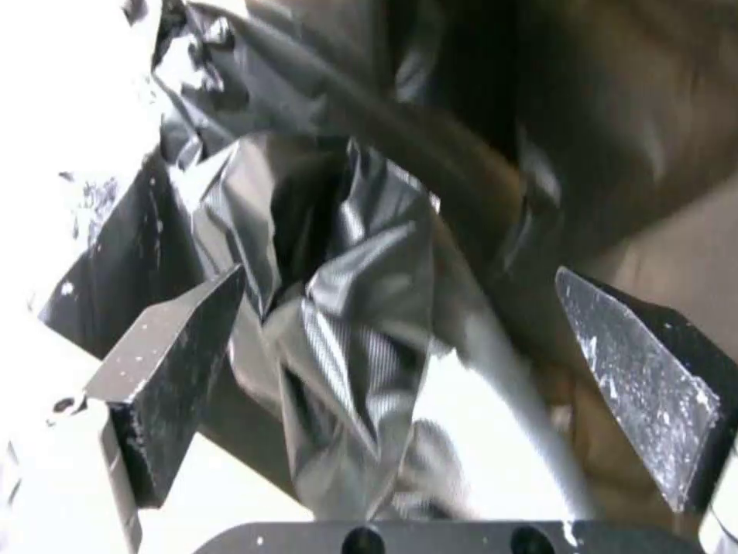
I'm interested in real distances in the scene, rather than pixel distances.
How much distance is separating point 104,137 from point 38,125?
0.112 feet

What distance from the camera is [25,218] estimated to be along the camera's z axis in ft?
0.747

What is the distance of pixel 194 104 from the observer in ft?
0.786

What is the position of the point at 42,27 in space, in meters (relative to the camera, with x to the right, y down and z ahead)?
(-0.191, -0.109, 0.219)

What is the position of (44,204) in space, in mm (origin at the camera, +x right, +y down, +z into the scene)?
(-201, -34, 231)

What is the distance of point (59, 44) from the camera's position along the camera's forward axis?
0.224 m

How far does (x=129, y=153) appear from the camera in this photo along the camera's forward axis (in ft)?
0.797

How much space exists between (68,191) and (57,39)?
0.221 ft

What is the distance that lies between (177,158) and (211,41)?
60 millimetres

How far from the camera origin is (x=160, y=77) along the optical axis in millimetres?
234

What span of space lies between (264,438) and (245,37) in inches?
8.30

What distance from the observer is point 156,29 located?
0.231m

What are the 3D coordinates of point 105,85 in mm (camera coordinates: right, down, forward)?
(-166, -90, 235)

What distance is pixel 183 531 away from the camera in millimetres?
285

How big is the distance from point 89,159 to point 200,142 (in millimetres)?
70

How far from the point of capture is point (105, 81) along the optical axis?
0.770ft

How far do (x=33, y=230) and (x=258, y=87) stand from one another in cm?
15.3

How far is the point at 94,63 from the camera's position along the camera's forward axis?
0.231 metres
